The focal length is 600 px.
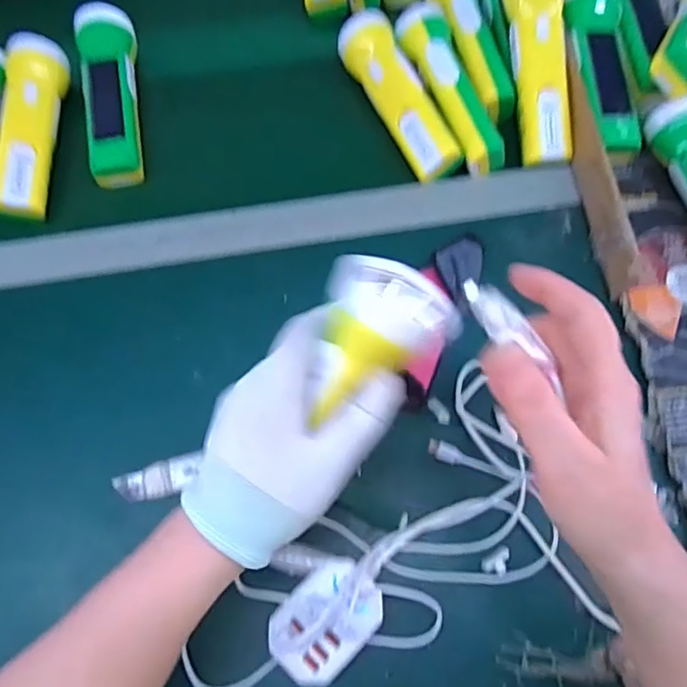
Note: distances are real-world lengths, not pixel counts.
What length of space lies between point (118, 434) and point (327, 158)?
32.7 cm

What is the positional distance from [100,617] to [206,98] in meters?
0.479

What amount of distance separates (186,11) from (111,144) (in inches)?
9.07

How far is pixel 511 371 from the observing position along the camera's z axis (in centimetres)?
25.7

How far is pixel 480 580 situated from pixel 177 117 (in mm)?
487

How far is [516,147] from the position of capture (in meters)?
0.546

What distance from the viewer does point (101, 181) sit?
53.4 cm

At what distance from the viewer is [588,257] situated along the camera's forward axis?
1.647 ft

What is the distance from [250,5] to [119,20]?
163mm

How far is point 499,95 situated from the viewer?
546 millimetres

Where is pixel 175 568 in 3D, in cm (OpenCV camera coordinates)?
(-8.3, 11.0, 29.2)

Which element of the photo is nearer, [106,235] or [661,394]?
[661,394]

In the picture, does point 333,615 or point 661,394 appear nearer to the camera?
point 333,615

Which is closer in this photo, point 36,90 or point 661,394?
point 661,394

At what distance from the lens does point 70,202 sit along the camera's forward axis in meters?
0.537

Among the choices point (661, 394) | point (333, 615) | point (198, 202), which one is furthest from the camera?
point (198, 202)

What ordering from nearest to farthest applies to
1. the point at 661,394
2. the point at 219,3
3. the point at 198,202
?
the point at 661,394 → the point at 198,202 → the point at 219,3

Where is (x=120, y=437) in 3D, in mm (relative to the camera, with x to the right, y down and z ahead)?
(-180, 77, 484)

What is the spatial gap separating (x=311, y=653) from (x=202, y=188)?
415 millimetres

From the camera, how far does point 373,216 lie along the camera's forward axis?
0.521 metres

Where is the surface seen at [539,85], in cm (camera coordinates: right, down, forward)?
(17.1, -22.5, 52.1)

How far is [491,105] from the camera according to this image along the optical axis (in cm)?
53.8

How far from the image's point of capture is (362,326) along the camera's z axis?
0.947 feet
